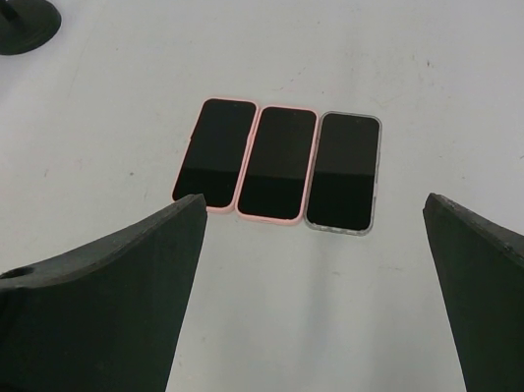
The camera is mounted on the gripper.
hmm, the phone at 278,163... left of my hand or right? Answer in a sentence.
Relative to the end effector, the phone at 278,163 falls on the left.
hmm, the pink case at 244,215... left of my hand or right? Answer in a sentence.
Relative to the end effector, the pink case at 244,215 falls on the left.
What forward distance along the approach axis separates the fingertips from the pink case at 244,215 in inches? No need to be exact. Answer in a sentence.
Moving straight along its axis, the tool tip reaches the level of the pink case at 244,215 after 5 inches.
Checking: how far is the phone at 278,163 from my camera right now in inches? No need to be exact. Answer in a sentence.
The phone at 278,163 appears at a camera distance of 18 inches.
